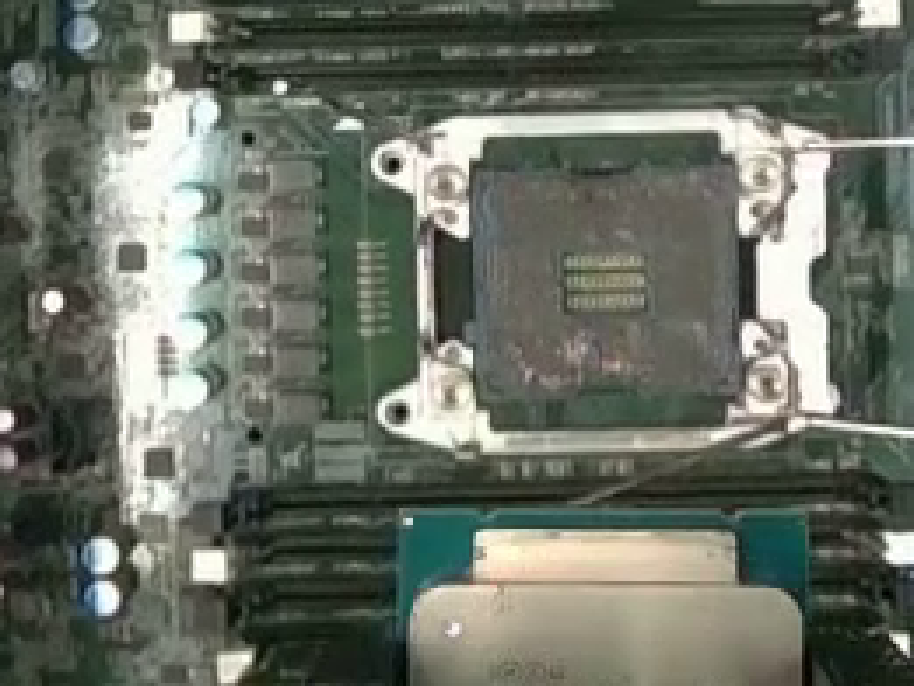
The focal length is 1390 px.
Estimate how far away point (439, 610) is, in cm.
14.4
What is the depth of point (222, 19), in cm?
30.1
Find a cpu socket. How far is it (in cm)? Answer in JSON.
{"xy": [614, 260], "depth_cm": 31.0}
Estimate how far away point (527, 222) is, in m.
0.310
